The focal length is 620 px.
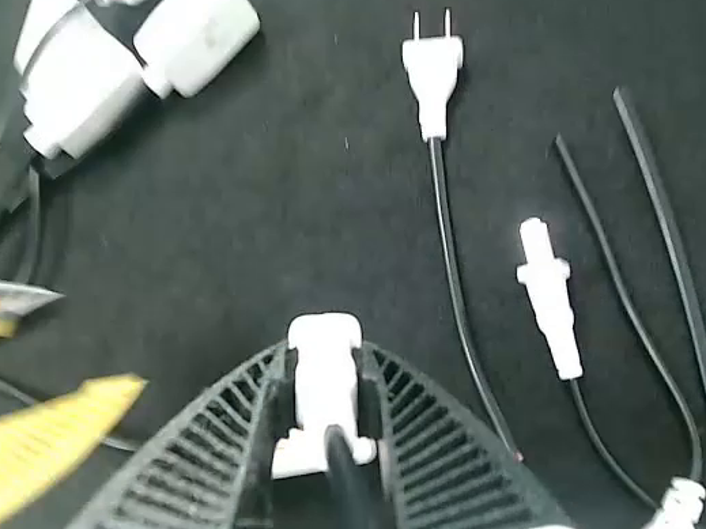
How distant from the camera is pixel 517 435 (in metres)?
0.206

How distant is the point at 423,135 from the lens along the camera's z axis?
0.817 ft

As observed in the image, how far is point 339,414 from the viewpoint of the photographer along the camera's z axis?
121 mm

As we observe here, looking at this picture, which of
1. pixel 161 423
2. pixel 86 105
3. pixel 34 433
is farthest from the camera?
pixel 86 105

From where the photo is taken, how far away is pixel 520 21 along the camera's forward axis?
26.1 cm

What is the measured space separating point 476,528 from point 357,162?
0.187 meters

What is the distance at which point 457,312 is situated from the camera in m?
0.222

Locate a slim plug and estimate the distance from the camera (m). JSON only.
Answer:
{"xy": [547, 298], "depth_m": 0.212}

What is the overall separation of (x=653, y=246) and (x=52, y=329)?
0.765 ft

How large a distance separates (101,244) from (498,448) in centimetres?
21.4

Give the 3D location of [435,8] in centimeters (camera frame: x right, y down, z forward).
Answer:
(3.6, -11.1, 27.1)

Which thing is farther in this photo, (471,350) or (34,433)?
(471,350)

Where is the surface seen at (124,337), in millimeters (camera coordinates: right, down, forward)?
(-91, 29, 245)

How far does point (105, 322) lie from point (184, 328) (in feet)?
0.113

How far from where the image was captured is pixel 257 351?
23.3cm

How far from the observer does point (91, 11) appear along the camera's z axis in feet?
1.010

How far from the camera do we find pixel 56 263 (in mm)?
263

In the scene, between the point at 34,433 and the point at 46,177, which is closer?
the point at 34,433
